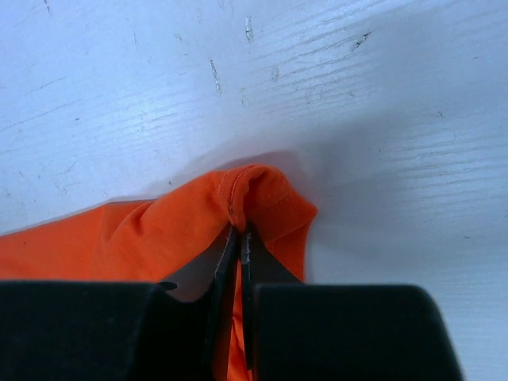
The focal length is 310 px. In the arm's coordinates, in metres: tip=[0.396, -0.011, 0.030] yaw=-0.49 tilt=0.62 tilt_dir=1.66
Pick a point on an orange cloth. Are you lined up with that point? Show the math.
Orange cloth: at (128, 241)
Spot straight below the gripper: (241, 229)
Offset right in the image: about -0.075 m
Offset up in the image: about -0.024 m
Image right, in the arm's axes = (cos(yaw), sin(yaw)) = (cos(-0.49), sin(-0.49)) = (0.882, -0.471)
Image up, in the arm's axes = (-sin(yaw), cos(yaw)) = (0.471, 0.882)
Move = offset right * image right + offset up * image up = -0.075 * (0.882, -0.471) + (-0.024) * (0.471, 0.882) = (-0.077, 0.014) m
New position = tip + move = (0.396, -0.011) + (-0.077, 0.014) = (0.319, 0.003) m
Length of the move = sqrt((-0.077)^2 + 0.014^2) = 0.078 m
Lined up (within 0.02 m)? 0.078 >= 0.02, so no
